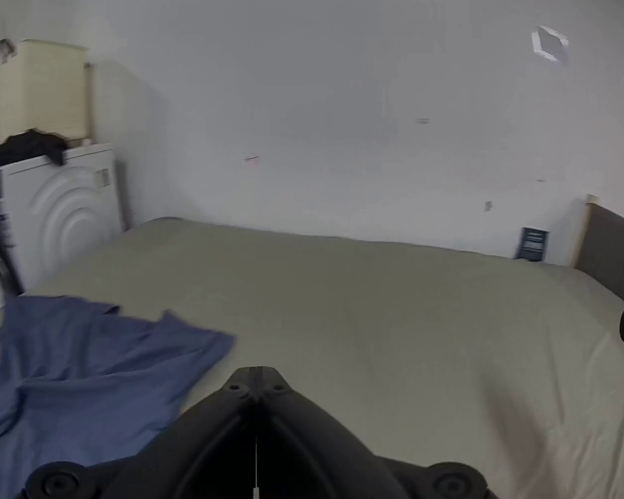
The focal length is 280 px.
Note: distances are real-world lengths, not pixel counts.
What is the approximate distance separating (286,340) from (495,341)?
1.557ft

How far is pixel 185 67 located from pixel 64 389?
3.863ft

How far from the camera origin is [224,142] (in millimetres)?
1039

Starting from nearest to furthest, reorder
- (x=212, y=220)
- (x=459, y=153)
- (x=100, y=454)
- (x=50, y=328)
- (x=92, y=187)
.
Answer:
(x=100, y=454) → (x=50, y=328) → (x=92, y=187) → (x=459, y=153) → (x=212, y=220)

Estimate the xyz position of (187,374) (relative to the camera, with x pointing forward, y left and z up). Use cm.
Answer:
(39.0, 19.1, -20.1)

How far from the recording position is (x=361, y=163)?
102.9 centimetres

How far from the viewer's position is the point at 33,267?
57.4 centimetres

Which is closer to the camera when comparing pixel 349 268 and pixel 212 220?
pixel 349 268

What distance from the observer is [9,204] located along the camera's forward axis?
464 mm

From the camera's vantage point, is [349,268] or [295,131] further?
[295,131]

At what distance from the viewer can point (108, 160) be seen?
2.899ft

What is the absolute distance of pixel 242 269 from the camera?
74.9cm

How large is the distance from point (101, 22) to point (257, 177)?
1.179m

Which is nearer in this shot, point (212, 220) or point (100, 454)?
point (100, 454)

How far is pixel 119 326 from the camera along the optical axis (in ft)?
1.479

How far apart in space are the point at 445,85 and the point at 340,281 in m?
0.836

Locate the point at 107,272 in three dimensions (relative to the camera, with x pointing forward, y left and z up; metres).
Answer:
(0.624, 0.549, -0.064)

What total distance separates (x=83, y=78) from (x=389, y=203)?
1.441m

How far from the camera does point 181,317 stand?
0.517 m

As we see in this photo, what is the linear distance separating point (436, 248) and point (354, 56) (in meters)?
0.786

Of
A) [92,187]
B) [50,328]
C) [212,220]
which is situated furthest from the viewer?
[212,220]

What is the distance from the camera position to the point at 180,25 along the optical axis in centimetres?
84.5

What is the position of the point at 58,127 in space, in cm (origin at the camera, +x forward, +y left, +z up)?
(75.3, 100.1, 51.4)
